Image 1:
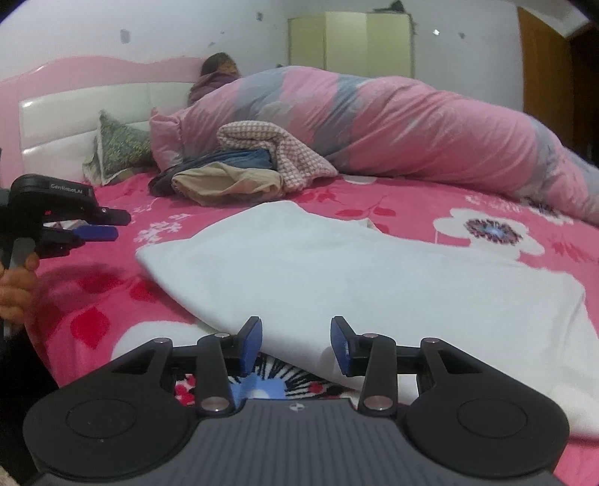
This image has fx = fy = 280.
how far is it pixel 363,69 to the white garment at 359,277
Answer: approx. 214.6cm
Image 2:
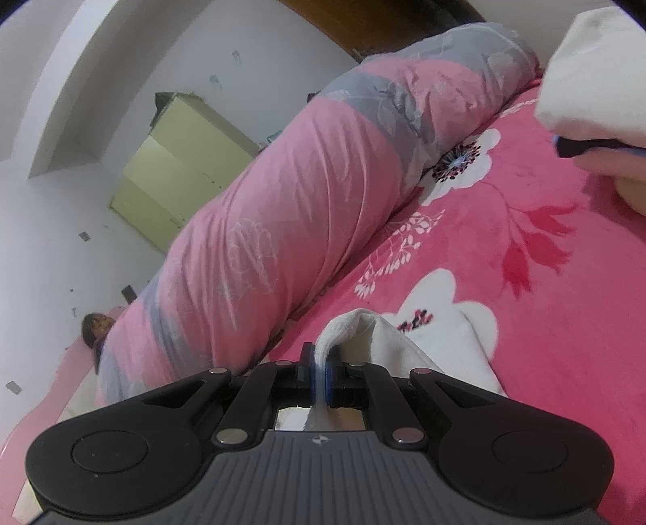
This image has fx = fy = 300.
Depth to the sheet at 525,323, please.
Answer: approx. 23.7cm
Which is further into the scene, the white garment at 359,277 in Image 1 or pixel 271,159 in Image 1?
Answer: pixel 271,159 in Image 1
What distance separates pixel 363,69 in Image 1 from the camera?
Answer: approx. 178.0cm
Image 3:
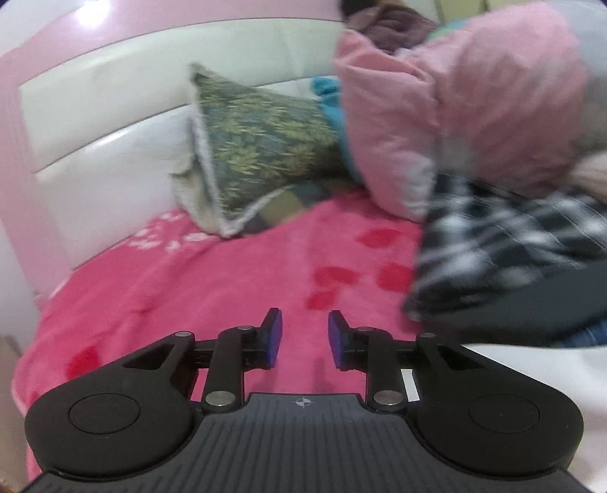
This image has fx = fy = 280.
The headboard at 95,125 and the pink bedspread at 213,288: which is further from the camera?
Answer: the headboard
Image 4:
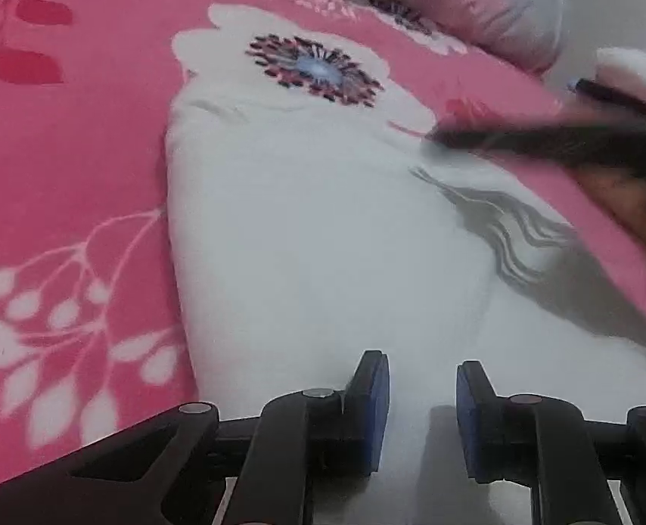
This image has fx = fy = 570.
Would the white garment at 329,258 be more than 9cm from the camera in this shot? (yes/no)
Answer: yes
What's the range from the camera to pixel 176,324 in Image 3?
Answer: approx. 23.2cm
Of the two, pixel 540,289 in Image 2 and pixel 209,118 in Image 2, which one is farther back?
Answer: pixel 209,118 in Image 2
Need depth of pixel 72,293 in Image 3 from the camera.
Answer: approx. 29.8cm
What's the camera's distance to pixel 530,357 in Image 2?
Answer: approx. 21.1cm
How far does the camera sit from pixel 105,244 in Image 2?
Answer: approx. 171.4cm
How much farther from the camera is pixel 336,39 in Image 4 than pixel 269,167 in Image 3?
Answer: 17.8cm
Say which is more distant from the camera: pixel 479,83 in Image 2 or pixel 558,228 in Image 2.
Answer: pixel 479,83 in Image 2
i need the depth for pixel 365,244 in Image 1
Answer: approx. 35.9cm
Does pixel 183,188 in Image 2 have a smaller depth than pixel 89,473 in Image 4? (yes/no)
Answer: no
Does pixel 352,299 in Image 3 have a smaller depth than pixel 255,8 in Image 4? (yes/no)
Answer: yes
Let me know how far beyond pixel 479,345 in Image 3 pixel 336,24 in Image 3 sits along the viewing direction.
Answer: approx. 49.5cm
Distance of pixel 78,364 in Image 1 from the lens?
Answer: approx. 16.6cm
